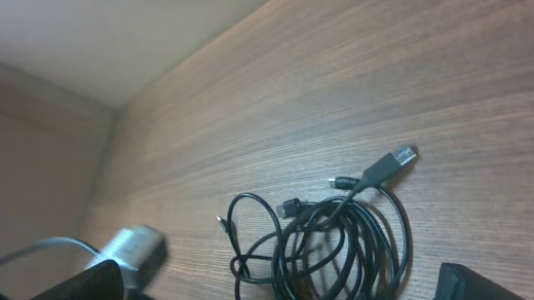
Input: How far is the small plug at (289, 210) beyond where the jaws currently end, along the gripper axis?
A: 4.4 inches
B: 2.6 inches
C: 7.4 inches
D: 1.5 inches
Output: C
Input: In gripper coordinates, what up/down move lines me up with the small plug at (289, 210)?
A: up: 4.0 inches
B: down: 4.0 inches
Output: B
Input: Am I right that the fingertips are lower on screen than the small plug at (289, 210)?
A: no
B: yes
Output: B
